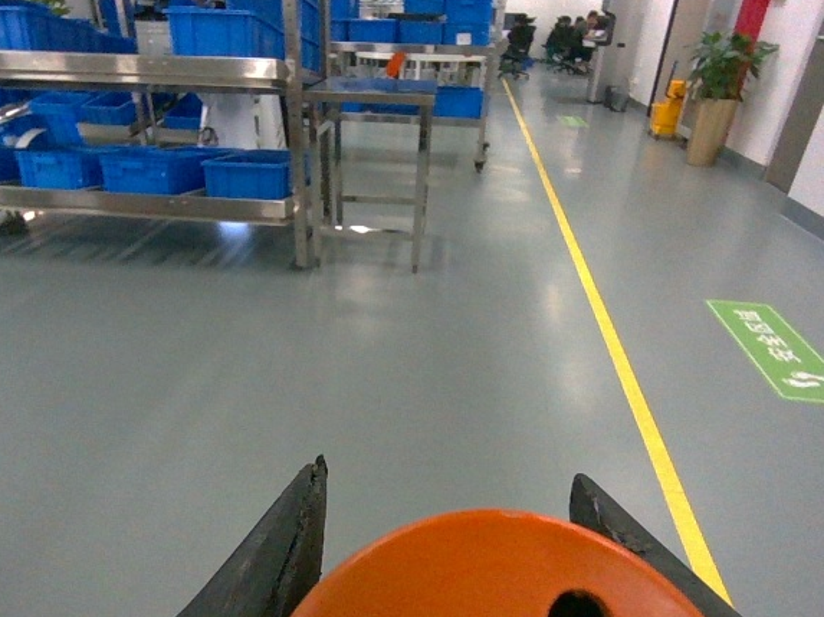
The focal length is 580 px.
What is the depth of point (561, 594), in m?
0.060
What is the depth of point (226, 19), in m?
2.097
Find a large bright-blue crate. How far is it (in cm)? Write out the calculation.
Position in the image: (253, 179)
Opposite edges: (206, 174), (289, 174)
Size in the image = 289 − 206 = 83 px
True size ≈ 35.0 cm
Depth = focal length × true size ÷ size in the image = 580 × 35.0 ÷ 83 = 244.6 cm
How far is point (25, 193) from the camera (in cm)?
252.0
